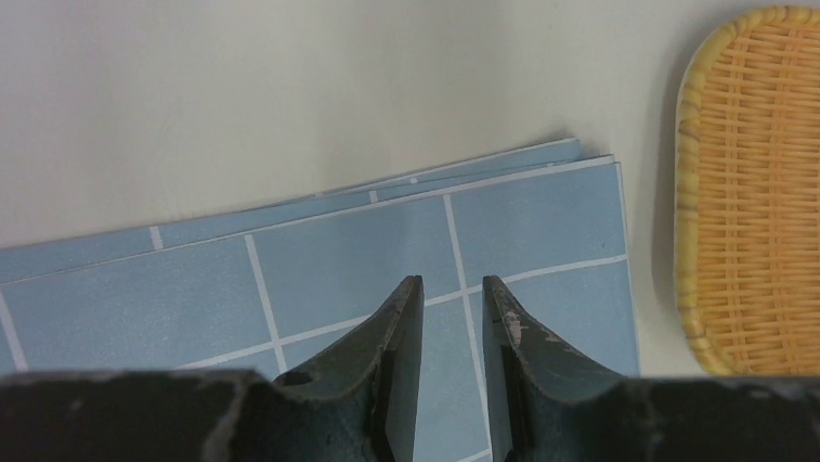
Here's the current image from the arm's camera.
[request] Must the jaws be moved left so they line up with the wicker plate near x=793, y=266?
[reply] no
[request] please estimate depth for the wicker plate
[cm]
[reply] 25.1
